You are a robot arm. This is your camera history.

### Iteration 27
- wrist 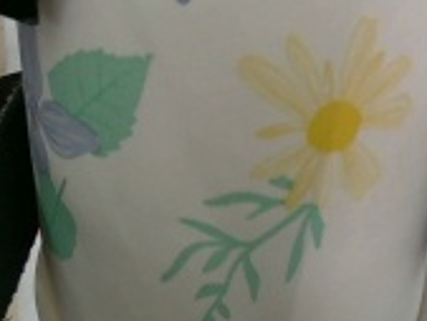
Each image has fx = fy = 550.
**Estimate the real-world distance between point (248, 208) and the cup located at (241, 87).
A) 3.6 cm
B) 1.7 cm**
B)

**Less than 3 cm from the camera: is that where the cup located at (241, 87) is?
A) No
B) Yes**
A)

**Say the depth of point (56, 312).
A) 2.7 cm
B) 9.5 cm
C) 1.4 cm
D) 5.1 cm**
B)

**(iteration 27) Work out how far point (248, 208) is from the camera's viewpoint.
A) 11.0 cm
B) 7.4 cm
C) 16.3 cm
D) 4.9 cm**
B)


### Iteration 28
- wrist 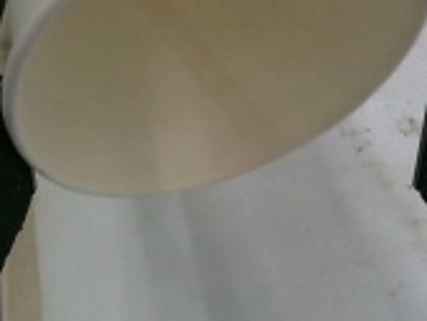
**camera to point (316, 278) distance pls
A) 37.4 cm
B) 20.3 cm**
B)

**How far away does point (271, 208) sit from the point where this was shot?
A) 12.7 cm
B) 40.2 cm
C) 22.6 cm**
C)

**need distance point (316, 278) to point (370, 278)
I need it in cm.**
1.9 cm

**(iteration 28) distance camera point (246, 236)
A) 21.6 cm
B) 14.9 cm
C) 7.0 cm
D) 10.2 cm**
A)

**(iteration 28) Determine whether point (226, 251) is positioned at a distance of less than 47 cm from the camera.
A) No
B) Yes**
B)

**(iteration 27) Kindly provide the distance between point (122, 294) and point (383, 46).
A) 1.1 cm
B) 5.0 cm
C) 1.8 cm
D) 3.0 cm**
B)

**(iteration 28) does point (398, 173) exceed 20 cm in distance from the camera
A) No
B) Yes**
B)

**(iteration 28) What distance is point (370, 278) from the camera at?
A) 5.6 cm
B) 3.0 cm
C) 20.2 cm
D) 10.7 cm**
C)

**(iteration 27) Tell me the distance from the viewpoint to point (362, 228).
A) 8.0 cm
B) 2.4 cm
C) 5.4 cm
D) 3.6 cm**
A)

